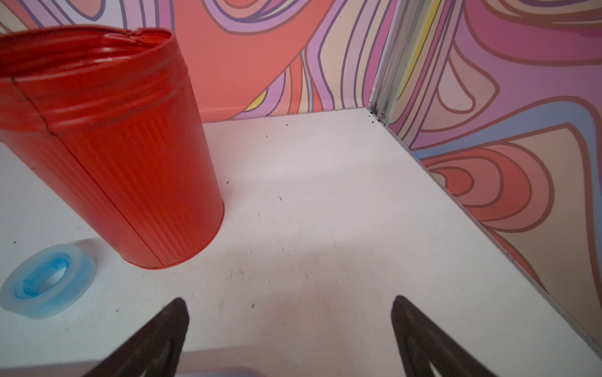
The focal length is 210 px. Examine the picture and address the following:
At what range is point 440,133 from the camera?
339 millimetres

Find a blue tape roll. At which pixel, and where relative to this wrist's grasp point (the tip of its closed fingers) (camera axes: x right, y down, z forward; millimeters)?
(46, 283), offset (-208, 24, 82)

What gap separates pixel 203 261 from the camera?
0.202m

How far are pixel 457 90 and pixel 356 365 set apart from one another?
0.353m

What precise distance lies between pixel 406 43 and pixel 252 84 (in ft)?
0.905

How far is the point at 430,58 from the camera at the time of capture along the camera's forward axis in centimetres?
34.1

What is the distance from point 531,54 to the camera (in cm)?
22.4

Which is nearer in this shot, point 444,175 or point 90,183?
point 90,183

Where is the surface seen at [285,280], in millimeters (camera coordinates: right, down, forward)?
(-6, 78, 192)

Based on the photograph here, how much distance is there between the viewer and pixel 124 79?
10.9 cm

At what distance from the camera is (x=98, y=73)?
0.331ft

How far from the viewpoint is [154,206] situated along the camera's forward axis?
0.155m

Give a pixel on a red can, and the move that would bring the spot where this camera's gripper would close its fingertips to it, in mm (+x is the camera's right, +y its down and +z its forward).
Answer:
[114,146], offset (-101, -73, 24)

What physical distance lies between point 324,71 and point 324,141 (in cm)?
13.8

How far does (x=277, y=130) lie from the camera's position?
1.179 ft

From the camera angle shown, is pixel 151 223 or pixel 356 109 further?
pixel 356 109

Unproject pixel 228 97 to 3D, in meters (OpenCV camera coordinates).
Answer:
(-0.114, -0.152, 0.380)

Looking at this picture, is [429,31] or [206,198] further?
[429,31]

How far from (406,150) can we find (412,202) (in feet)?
0.356
